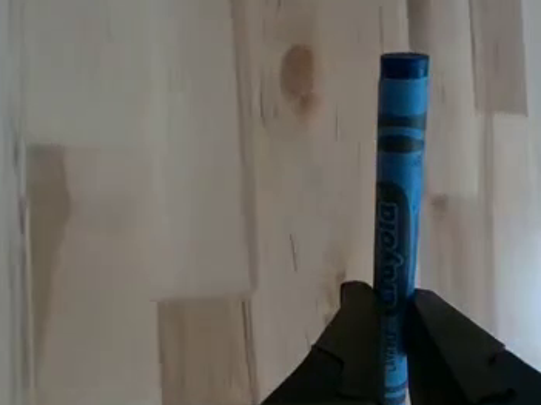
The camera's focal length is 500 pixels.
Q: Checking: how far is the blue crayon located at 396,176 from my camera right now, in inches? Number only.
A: 3.4
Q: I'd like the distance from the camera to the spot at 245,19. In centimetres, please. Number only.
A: 23.6
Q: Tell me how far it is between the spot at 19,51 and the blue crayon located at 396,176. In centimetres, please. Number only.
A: 17.5
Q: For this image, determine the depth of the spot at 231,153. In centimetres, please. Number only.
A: 22.9
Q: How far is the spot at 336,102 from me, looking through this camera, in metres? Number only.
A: 0.248
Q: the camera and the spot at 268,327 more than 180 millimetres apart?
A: Yes.
